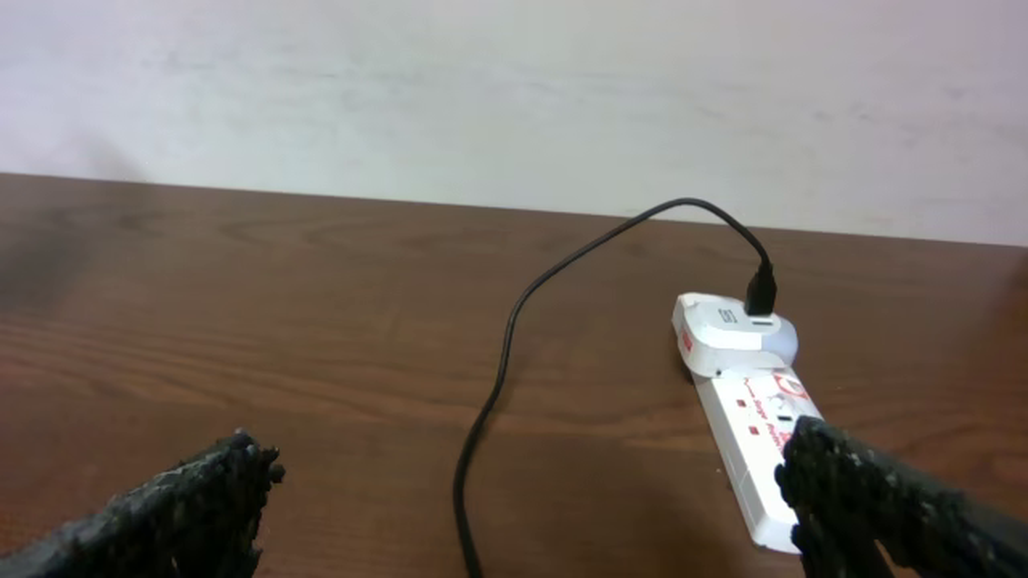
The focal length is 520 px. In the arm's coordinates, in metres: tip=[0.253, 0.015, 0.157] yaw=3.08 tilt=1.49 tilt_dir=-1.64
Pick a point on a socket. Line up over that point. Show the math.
Socket: pixel (755, 442)
Spot straight below the gripper: below the image
Gap right in the image ≈ 0.141 m
Gap up in the image ≈ 0.143 m
Image right, in the arm's axes = (cos(yaw), sin(yaw)) = (cos(3.08), sin(3.08)) = (-0.998, 0.062)
Image up, in the arm's axes = (-sin(yaw), cos(yaw)) = (-0.062, -0.998)
Move = gap right × image right + gap up × image up = 0.141 × (-0.998, 0.062) + 0.143 × (-0.062, -0.998) = (-0.150, -0.134) m
Goal = tip + move = (0.253, 0.015) + (-0.150, -0.134) = (0.103, -0.119) m
Length of the move = √((-0.150)² + (-0.134)²) = 0.201 m
Lined up before moving (within 0.02 m)? 0.201 ≥ 0.02, so no
